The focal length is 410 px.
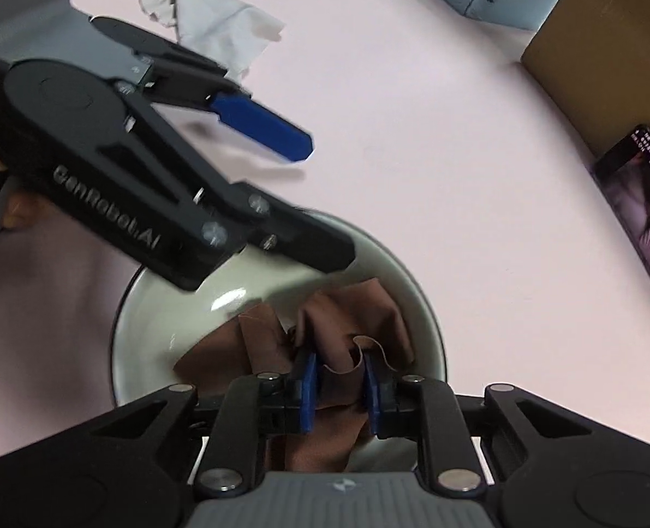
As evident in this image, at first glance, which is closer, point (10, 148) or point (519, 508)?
point (519, 508)

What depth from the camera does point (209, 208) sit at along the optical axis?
126mm

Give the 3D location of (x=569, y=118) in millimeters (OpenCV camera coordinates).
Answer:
(265, -161, 369)

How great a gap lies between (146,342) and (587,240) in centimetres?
32.4

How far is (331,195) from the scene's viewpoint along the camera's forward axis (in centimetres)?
23.9

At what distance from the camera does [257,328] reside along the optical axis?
13.7 cm

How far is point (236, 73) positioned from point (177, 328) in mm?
196

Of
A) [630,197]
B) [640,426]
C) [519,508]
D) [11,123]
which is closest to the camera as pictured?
[519,508]

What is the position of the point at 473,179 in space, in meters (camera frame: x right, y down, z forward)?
(0.107, -0.062, 0.279)

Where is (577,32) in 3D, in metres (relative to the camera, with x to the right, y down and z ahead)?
(0.263, -0.246, 0.318)

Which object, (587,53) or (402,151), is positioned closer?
(402,151)

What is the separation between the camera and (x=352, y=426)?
0.127m

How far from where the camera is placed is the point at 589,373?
9.05 inches

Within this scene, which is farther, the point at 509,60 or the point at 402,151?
the point at 509,60

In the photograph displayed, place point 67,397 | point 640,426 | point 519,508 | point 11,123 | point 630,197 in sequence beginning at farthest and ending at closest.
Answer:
1. point 630,197
2. point 640,426
3. point 67,397
4. point 11,123
5. point 519,508

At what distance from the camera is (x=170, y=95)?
0.629ft

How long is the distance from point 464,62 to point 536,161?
13.1cm

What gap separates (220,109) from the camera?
0.206 m

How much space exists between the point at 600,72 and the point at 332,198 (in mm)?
326

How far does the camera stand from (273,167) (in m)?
0.238

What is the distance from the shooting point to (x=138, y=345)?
12.5 cm

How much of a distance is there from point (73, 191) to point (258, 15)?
258 millimetres

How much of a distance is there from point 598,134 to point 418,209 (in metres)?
0.263
